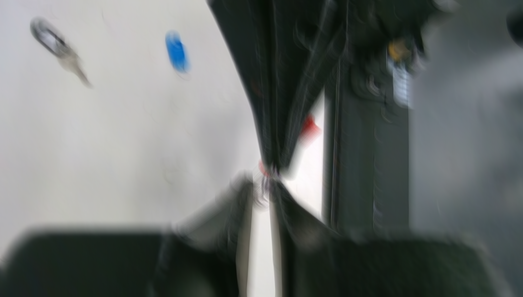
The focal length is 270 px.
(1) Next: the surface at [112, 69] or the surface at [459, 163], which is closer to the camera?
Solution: the surface at [112, 69]
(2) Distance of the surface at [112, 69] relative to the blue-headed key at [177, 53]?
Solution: 91 millimeters
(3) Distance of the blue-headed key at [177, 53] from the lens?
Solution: 388 millimeters
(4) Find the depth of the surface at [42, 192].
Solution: 330 millimeters
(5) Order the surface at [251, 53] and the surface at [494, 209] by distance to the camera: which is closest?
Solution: the surface at [251, 53]
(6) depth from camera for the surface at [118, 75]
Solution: 372 millimeters
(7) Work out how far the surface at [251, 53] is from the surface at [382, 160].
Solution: 396 millimeters
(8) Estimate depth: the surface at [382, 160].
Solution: 445 millimeters
